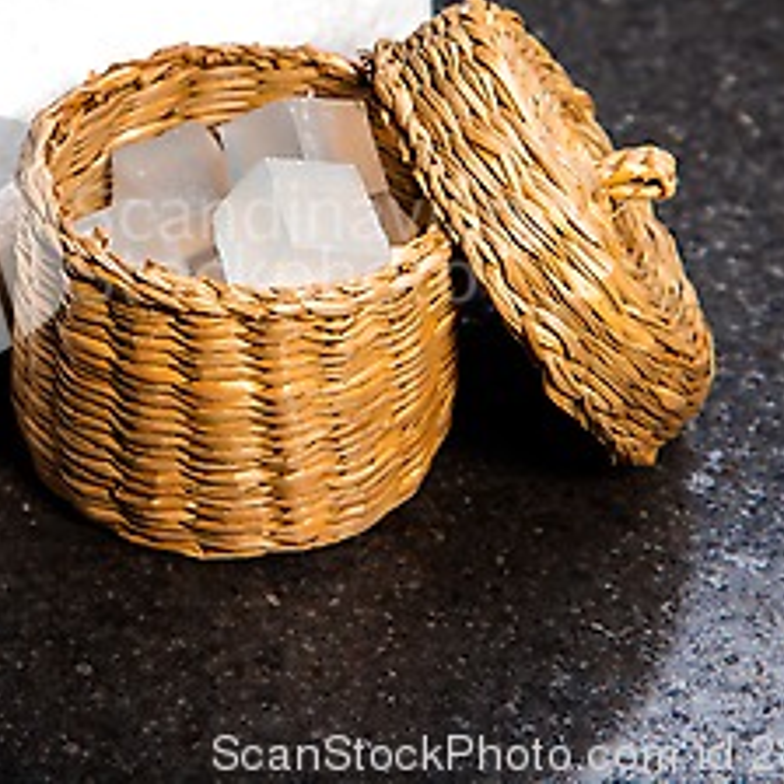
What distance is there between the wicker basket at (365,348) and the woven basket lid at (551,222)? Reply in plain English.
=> About 5 centimeters.
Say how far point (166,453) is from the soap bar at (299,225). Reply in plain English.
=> Estimated: 6 centimeters.
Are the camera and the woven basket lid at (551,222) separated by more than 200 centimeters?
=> No.
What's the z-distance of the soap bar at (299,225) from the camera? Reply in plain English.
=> The camera is 90 centimeters from the soap bar at (299,225).
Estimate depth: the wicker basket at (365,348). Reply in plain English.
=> Depth: 89 centimeters.
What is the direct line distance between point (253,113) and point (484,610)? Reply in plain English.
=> About 13 centimeters, straight-line.
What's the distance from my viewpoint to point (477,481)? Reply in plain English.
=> About 96 centimeters from the camera.
